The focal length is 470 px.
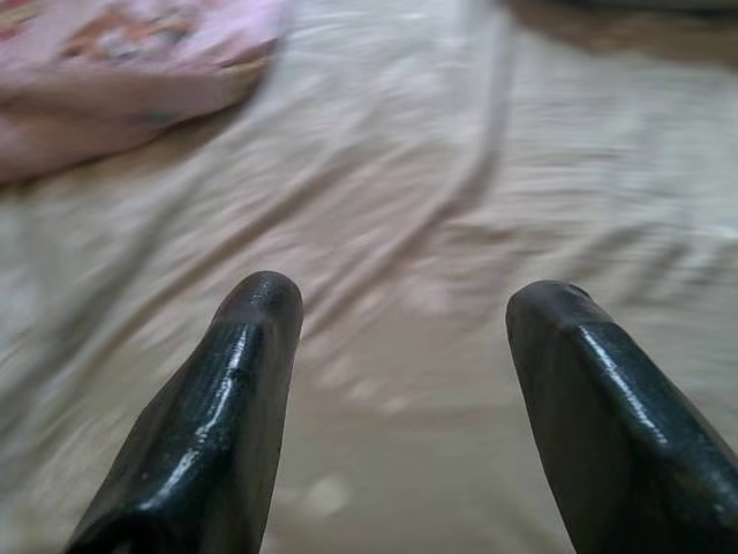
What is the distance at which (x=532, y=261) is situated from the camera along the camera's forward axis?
1.168 feet

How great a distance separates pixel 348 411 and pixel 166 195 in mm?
261

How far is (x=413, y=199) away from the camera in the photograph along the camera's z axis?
404 millimetres

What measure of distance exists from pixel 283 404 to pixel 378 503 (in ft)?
0.658

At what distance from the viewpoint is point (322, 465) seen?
272 mm

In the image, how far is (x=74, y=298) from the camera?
1.143 ft

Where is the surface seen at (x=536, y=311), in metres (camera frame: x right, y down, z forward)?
(0.033, 0.007, 0.089)

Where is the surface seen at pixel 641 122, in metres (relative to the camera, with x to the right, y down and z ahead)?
(0.275, -0.152, 0.460)

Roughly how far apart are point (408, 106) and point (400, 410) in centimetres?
33.1

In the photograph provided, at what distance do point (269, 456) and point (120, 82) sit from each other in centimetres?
46.7

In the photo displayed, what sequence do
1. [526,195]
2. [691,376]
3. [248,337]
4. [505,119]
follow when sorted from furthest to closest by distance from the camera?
[505,119], [526,195], [691,376], [248,337]

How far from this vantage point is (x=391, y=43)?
576 millimetres

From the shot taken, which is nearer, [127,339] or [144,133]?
[127,339]

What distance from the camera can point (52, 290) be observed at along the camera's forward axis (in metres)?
0.353

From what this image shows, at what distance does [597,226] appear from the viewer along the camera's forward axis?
1.224 feet

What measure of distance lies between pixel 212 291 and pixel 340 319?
0.102 m

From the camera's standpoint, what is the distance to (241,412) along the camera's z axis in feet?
0.197

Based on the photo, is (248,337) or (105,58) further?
(105,58)

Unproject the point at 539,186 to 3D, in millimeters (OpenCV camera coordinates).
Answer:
(152, -78, 408)

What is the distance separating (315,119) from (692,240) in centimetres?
35.8

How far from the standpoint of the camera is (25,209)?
410 millimetres

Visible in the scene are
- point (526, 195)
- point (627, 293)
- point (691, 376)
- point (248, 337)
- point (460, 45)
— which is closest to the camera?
point (248, 337)

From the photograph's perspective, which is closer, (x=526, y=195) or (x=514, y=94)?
(x=526, y=195)
